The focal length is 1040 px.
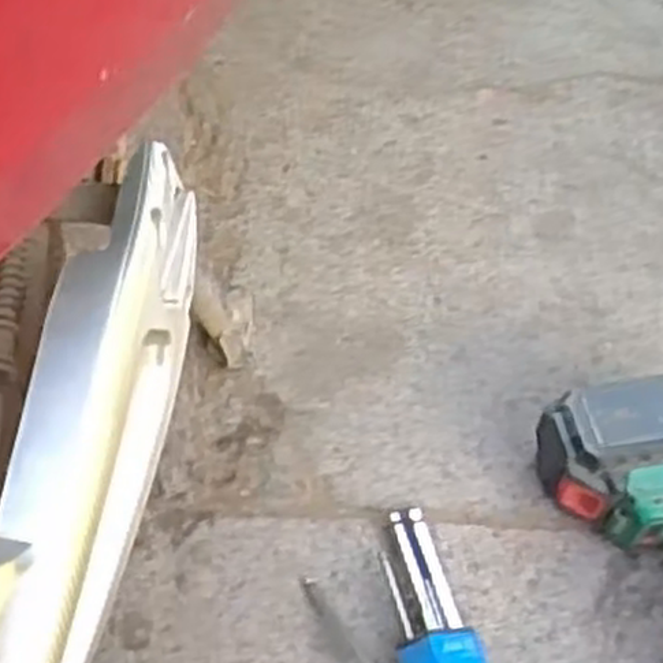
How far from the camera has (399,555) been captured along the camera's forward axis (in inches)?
25.49

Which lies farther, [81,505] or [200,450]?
[200,450]

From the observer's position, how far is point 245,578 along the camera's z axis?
65.0 cm

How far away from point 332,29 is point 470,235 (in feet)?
0.822

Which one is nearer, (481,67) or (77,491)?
(77,491)

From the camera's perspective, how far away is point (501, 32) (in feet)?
2.959

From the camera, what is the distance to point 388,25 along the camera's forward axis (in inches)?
35.57

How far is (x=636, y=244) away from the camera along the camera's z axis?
78.6 centimetres

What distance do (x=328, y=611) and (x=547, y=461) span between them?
0.538 ft

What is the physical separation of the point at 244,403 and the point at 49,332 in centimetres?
34.6

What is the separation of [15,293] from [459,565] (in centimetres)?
35.0

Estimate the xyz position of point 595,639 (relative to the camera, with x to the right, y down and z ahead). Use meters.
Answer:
(0.151, 0.176, 0.637)

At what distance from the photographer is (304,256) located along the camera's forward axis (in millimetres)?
776

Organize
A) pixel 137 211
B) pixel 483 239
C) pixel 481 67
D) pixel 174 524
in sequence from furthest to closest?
pixel 481 67
pixel 483 239
pixel 174 524
pixel 137 211

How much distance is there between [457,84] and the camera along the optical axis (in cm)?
87.0

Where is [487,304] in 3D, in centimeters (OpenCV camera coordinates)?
(11.1, -2.1, 75.9)

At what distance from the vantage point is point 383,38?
2.940 feet

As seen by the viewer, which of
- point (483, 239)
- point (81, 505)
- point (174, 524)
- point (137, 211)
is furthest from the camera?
point (483, 239)

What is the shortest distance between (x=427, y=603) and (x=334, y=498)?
9.2cm

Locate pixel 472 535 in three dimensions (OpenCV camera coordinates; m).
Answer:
(0.086, 0.124, 0.669)

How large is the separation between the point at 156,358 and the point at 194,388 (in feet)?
0.869

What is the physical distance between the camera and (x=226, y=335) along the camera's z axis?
698 mm
